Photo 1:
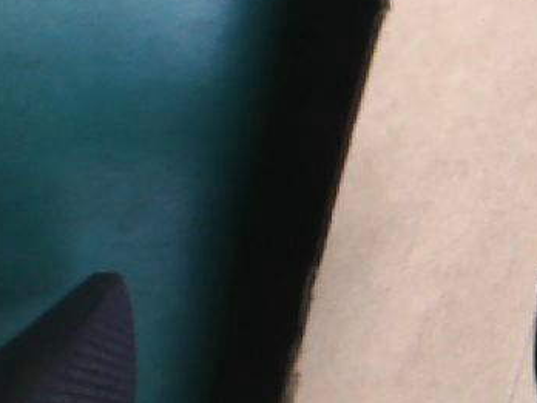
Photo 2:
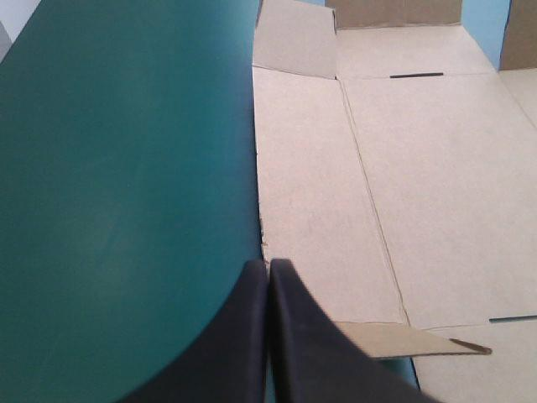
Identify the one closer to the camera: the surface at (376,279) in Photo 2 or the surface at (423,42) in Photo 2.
surface at (376,279) in Photo 2
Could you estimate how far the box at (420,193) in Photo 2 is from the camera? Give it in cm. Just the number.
36.6
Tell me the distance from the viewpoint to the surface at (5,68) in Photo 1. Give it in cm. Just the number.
12.7
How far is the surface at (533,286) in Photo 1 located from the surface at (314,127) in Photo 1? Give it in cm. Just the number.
8.3
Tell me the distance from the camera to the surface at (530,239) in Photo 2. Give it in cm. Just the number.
33.3
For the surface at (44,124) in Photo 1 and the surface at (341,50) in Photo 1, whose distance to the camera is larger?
surface at (341,50) in Photo 1
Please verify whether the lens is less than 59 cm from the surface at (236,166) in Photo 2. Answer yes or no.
Yes.
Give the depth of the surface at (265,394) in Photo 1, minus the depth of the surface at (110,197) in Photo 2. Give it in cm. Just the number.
-19.3
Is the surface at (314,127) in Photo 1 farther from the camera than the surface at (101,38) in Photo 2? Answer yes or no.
No.
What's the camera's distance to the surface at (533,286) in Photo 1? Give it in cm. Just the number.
20.2
